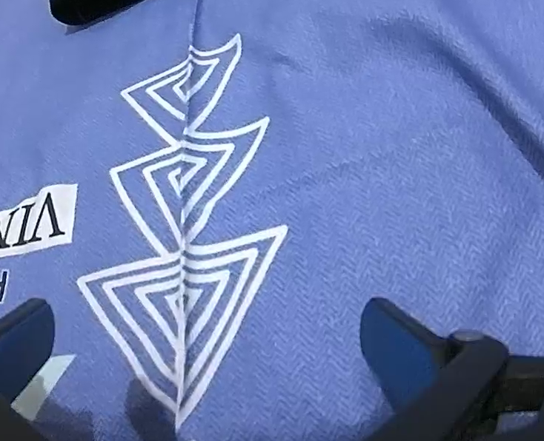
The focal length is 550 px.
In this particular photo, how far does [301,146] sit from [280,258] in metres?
0.048

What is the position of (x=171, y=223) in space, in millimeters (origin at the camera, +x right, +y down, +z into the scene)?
(-41, 1, 221)

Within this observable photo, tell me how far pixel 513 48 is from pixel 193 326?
0.160m

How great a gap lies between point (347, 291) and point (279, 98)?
3.76 inches

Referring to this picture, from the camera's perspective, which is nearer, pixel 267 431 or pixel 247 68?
pixel 267 431

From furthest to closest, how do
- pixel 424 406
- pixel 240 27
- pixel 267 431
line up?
pixel 240 27
pixel 267 431
pixel 424 406

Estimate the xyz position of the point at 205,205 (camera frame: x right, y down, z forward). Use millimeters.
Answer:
(-27, -6, 219)

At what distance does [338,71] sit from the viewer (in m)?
0.221

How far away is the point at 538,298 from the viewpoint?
5.94 inches

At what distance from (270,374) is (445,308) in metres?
0.059

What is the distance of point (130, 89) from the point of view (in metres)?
0.285

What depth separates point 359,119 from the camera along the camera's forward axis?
207 millimetres

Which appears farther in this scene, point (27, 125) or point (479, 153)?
point (27, 125)

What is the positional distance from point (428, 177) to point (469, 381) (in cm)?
11.2

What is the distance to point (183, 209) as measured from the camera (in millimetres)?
222

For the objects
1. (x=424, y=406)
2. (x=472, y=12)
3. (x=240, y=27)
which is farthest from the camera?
(x=240, y=27)

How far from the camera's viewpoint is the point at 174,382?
0.600 feet

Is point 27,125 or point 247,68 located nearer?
point 247,68

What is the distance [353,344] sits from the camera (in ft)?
0.547

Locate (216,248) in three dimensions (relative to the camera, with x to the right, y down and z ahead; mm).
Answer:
(-21, 10, 206)

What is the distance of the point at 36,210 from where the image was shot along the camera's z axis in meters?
0.262

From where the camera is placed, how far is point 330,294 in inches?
7.04

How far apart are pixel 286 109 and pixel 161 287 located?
0.293 feet
